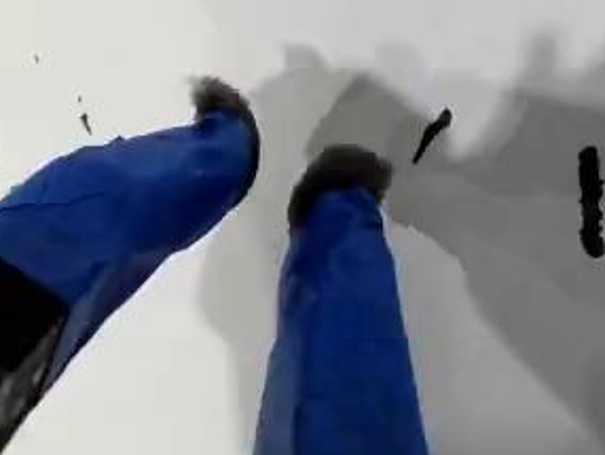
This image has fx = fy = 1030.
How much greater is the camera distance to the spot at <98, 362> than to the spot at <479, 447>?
41 millimeters

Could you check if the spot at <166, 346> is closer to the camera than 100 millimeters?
no

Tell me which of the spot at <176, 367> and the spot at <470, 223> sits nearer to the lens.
the spot at <470, 223>

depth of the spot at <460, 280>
174 millimeters

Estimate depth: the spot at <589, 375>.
167 millimeters

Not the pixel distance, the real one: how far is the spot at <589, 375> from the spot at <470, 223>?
31 millimeters

